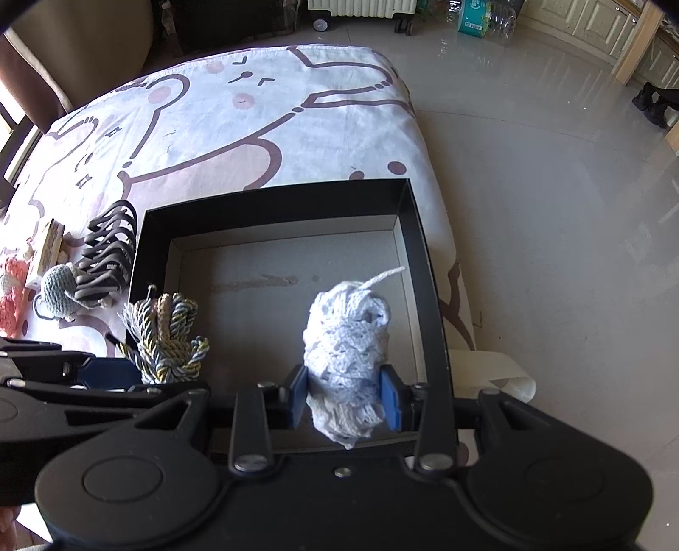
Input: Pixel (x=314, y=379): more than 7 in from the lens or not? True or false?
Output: false
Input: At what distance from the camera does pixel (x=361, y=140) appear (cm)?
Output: Close to 31.7 cm.
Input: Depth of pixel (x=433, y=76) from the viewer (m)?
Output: Roughly 0.664 m from the viewpoint.
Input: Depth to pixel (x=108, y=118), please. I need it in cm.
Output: I'd estimate 35.8 cm.
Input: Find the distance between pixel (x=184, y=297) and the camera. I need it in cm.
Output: Depth: 24.5 cm.
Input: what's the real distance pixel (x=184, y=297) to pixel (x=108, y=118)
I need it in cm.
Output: About 41.7 cm.
